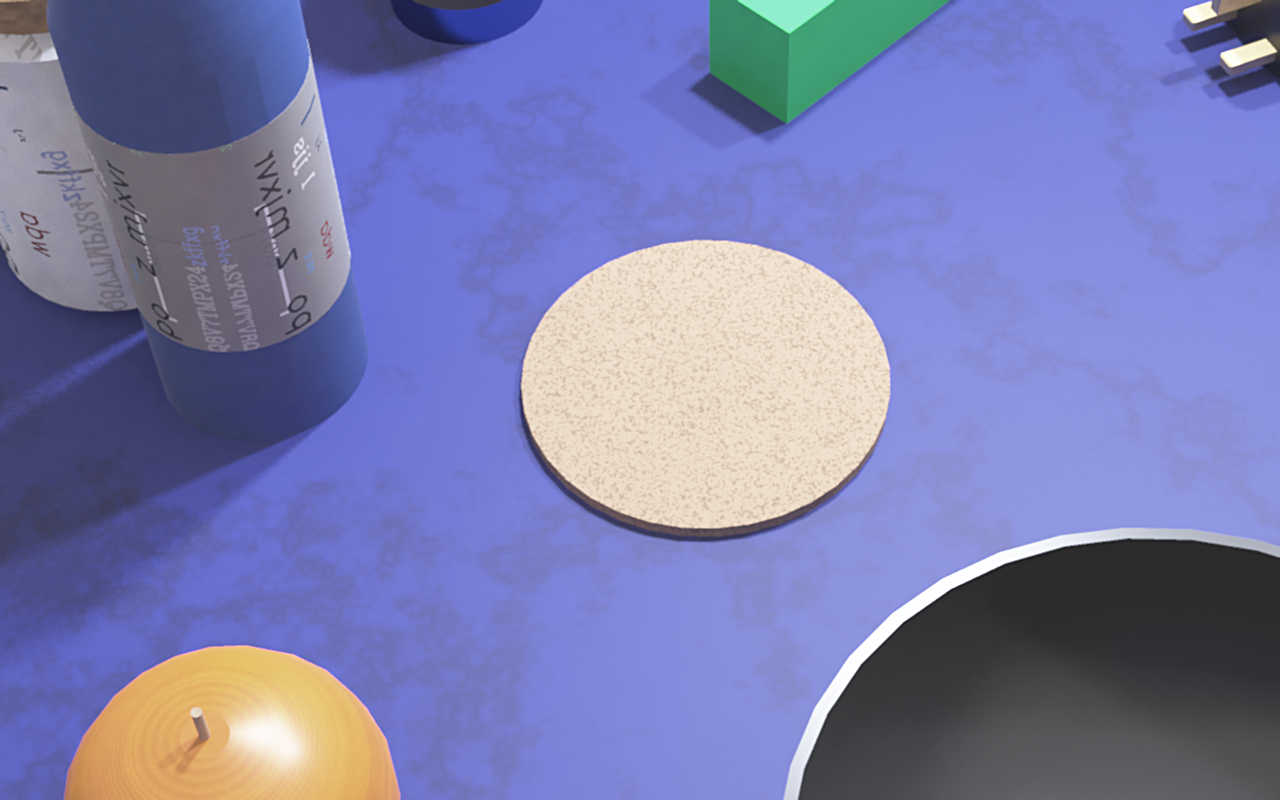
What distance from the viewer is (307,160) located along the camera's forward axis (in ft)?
1.846

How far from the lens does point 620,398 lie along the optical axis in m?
0.626

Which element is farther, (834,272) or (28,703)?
(834,272)

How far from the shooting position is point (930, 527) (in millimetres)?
601

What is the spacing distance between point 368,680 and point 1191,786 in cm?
20.9

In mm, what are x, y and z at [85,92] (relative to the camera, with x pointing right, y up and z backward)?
(-132, 73, -529)

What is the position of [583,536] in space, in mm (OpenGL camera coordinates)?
(-15, -37, -602)

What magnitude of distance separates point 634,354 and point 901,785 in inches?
6.45

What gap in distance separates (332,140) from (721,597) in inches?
8.26

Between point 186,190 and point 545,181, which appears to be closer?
point 186,190

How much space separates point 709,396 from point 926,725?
0.434 feet

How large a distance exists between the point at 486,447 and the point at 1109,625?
0.596ft

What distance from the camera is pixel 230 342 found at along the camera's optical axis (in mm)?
591

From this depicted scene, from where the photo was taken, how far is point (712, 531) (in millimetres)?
599

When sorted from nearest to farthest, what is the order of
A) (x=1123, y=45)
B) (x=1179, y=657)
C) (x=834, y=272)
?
(x=1179, y=657) < (x=834, y=272) < (x=1123, y=45)

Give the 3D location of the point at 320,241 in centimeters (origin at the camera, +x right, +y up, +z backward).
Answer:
(-8.4, 4.2, -58.4)

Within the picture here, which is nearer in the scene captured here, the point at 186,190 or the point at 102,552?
the point at 186,190

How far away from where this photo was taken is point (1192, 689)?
54.3cm

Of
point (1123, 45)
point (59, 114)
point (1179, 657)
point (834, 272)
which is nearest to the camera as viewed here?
point (1179, 657)

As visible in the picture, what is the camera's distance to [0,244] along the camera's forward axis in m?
0.676

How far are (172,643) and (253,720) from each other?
103mm

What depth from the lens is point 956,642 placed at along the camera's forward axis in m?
0.530

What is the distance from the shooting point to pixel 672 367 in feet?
2.075
